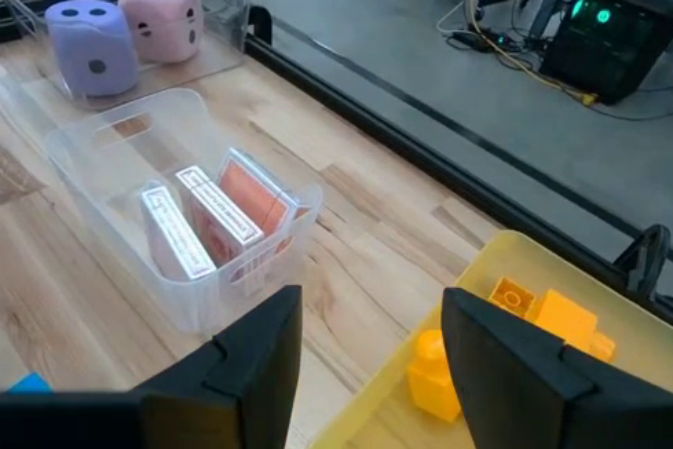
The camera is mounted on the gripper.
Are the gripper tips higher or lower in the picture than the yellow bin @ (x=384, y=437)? higher
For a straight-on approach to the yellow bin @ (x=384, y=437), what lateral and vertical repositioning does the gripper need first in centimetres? right 2.6 cm, then down 18.6 cm
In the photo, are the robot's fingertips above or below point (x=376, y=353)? above
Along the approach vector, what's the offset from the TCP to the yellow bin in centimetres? 14.1 cm
